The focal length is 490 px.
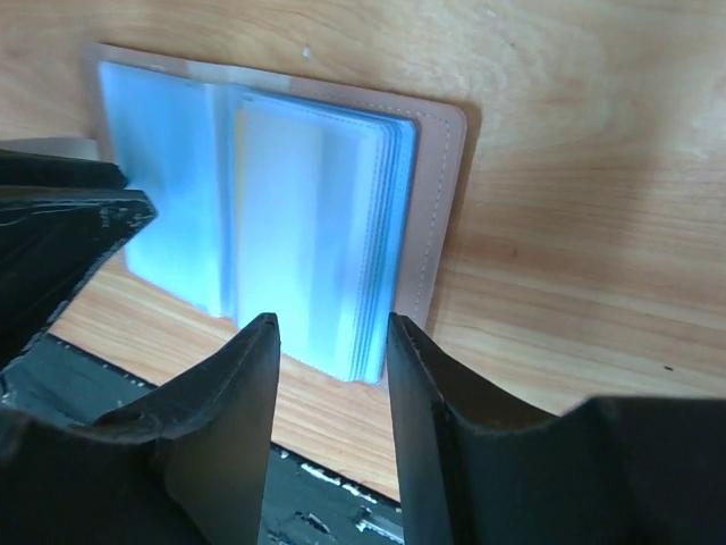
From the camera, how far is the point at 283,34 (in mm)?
151

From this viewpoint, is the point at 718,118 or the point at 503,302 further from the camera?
the point at 503,302

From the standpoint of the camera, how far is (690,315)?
0.429 feet

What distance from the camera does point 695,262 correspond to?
12.5 centimetres

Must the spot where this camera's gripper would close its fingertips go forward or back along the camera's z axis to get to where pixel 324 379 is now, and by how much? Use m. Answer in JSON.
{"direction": "forward", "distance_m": 0.054}

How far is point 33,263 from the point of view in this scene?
0.16 metres

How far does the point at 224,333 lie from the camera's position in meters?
0.22

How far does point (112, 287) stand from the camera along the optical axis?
25.2 cm

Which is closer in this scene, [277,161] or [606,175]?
[606,175]

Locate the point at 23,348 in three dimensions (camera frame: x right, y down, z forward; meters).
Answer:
(-0.118, 0.026, 0.161)

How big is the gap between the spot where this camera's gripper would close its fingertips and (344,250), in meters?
0.03

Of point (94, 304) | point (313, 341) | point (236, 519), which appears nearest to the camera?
point (236, 519)

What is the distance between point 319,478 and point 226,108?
0.17 meters

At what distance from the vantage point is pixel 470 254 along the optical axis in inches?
5.99

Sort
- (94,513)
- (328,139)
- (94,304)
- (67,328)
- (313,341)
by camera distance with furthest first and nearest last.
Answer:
(67,328) → (94,304) → (313,341) → (328,139) → (94,513)

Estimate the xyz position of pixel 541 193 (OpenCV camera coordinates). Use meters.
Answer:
(0.048, -0.022, 0.135)

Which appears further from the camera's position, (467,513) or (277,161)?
(277,161)

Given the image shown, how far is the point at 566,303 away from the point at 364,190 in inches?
2.65

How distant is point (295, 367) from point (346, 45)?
0.421 feet

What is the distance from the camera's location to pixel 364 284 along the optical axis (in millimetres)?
160

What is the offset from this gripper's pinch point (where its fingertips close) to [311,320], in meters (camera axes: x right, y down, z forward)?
(-0.003, 0.000, 0.027)

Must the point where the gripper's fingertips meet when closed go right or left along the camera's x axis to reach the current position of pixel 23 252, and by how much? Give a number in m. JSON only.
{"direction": "left", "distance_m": 0.099}

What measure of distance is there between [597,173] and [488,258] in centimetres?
3.8

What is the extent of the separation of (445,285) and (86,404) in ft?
0.91

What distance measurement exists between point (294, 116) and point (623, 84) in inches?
3.45

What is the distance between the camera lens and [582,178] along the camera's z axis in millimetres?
130

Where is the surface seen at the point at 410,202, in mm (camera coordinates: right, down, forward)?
(14, -21, 150)
